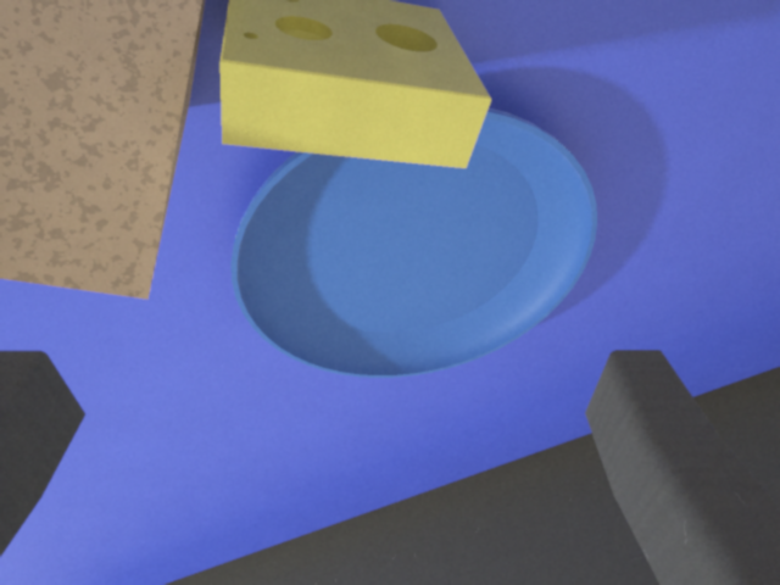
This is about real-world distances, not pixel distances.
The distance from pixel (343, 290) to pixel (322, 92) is 166 millimetres.
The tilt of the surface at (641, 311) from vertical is 90°.
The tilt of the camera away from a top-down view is 49°.
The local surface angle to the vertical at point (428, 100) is 90°.
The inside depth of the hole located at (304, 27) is 4 millimetres.
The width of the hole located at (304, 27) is 17 millimetres.
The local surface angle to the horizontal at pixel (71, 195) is 53°.
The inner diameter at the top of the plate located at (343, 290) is 184 millimetres.
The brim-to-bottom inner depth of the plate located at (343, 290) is 19 millimetres.
